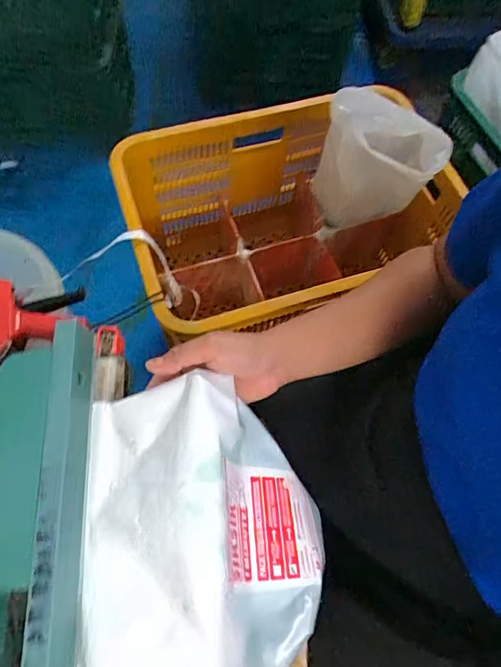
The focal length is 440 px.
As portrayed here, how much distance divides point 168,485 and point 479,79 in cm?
83.4

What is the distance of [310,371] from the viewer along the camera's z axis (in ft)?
1.35

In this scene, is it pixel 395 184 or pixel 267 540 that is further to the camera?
pixel 395 184

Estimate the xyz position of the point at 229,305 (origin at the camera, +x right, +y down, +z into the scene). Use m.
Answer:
(-0.045, -0.059, 0.917)

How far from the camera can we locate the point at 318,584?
0.37 metres

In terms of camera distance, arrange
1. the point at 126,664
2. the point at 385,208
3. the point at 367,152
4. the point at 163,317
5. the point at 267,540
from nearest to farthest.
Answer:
the point at 126,664
the point at 267,540
the point at 163,317
the point at 367,152
the point at 385,208

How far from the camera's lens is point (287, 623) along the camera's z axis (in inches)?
13.50

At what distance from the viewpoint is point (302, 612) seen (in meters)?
0.35

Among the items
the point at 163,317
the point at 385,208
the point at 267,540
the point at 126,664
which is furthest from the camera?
the point at 385,208

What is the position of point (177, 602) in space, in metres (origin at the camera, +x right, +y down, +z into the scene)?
(-0.048, 0.177, 0.290)

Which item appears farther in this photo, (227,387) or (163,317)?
(163,317)

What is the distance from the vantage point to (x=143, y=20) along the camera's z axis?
0.44m

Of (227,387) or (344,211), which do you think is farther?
(344,211)

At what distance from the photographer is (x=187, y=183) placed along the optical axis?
818 mm

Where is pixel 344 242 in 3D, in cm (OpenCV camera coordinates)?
(17.6, -17.0, 82.8)

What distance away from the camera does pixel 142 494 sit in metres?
0.35

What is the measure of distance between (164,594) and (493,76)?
2.987ft

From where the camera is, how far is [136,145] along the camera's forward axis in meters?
0.70

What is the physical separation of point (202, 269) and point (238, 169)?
0.21 m

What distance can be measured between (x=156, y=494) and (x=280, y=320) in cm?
36.0

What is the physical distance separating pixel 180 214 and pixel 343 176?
1.057 ft

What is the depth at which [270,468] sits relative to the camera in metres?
0.41

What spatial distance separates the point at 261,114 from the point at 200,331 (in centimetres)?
40.9
